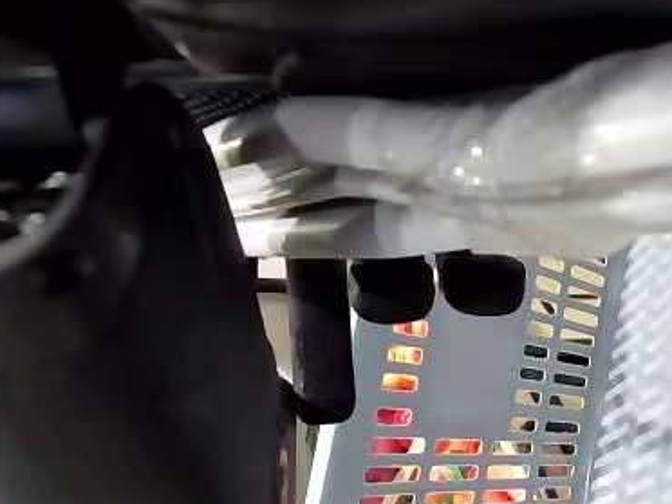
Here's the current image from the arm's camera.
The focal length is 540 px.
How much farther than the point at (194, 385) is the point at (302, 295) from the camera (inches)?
2.7

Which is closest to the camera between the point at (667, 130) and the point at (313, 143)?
point at (667, 130)

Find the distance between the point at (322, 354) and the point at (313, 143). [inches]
2.8

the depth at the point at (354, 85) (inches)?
2.5

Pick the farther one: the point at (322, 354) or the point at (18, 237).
point at (322, 354)

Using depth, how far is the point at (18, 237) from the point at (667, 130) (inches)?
2.3

